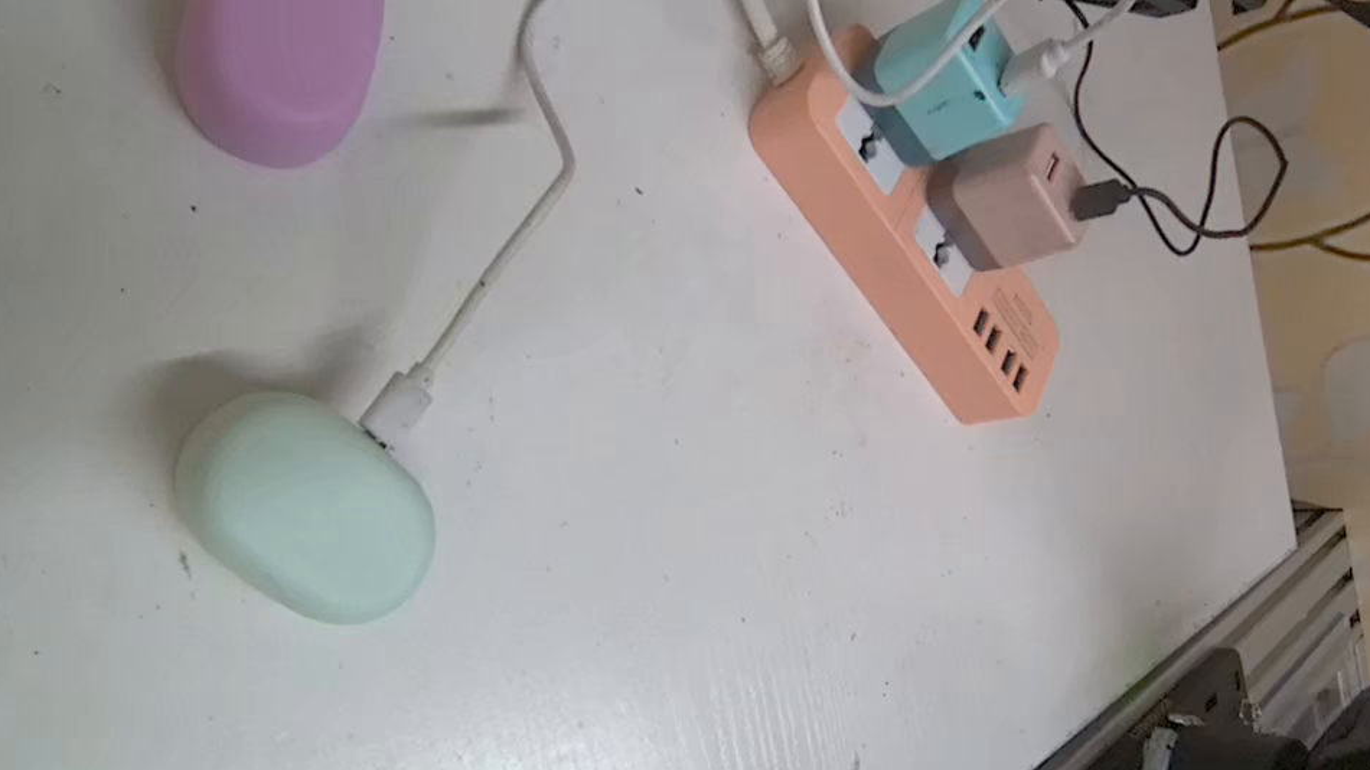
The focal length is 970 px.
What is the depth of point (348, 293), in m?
0.253
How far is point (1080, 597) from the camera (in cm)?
46.6
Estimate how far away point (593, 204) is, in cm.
30.3
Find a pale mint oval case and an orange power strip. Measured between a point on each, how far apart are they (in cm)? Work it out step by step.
Pale mint oval case: pixel (297, 501), depth ≈ 21.8 cm
Orange power strip: pixel (971, 320), depth ≈ 37.6 cm
Gap across the image ≈ 19.7 cm
Depth gap = 37.6 − 21.8 = 15.8 cm
Distance = √(gap across the image² + depth gap²) = √(19.7² + 15.8²) = 25.3 cm
